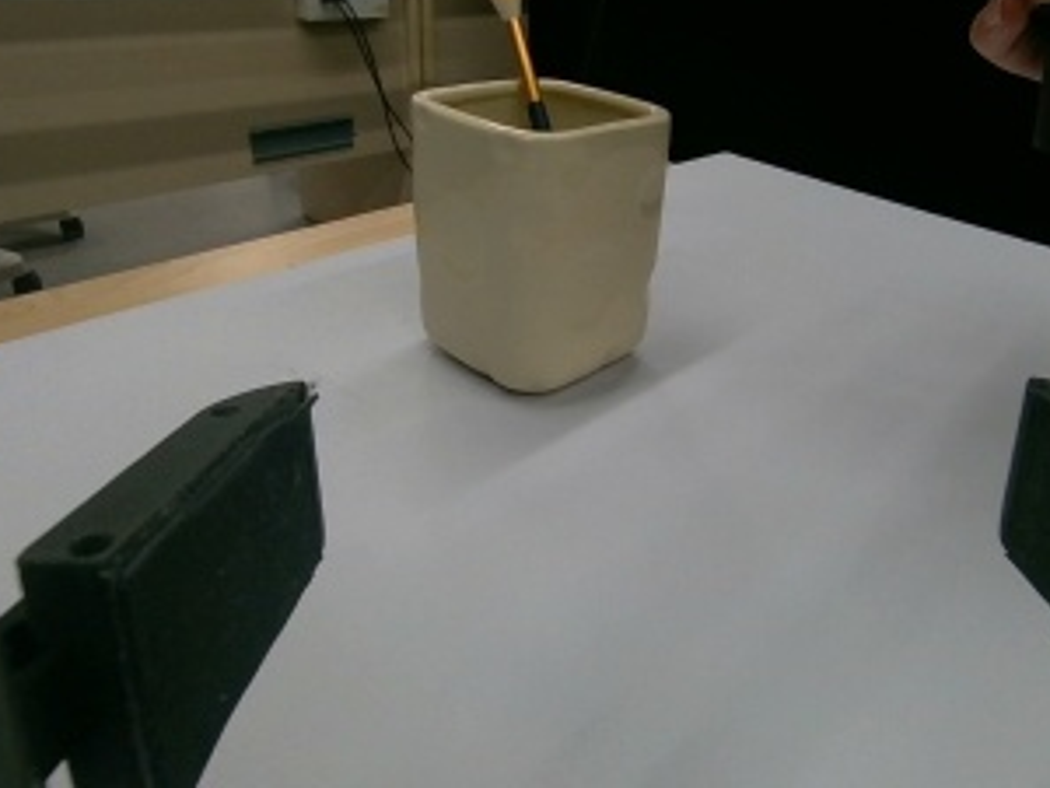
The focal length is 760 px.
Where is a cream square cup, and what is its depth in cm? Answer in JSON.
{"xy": [537, 201], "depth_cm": 26.3}
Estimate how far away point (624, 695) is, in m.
0.20
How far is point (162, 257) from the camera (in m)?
1.81
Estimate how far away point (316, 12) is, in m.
1.35
